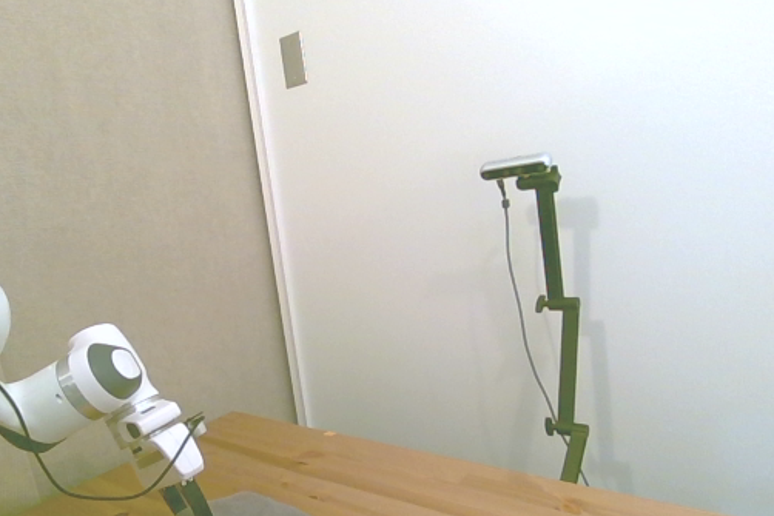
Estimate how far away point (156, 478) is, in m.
0.90
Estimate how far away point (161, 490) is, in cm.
93.0
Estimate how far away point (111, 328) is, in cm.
87.9
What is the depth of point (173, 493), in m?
0.93
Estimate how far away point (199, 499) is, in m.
0.86
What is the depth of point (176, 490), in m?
0.93
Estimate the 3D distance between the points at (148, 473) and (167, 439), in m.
0.13
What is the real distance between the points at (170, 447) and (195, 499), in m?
0.09
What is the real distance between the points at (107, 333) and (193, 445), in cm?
20.5
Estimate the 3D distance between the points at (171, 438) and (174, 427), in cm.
1.8
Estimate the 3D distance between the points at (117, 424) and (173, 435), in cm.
9.5
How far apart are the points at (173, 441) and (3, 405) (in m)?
0.21
